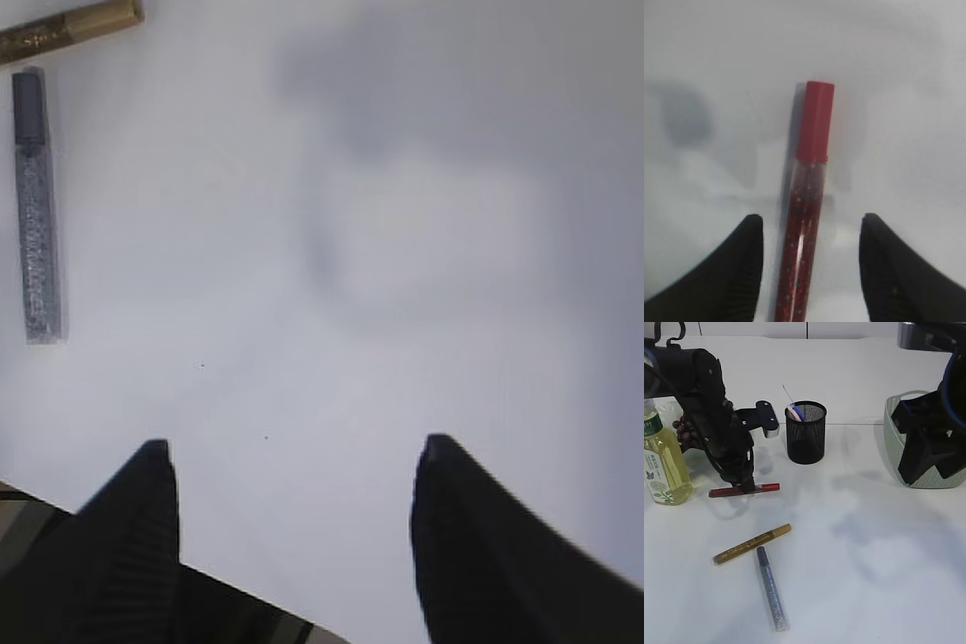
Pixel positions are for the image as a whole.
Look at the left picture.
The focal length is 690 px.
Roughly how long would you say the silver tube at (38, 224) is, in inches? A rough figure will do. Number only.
5

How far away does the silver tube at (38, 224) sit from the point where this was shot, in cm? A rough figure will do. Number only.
34

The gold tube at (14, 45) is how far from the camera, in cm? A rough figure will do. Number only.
33

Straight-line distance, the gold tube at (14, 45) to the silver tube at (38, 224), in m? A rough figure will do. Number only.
0.08

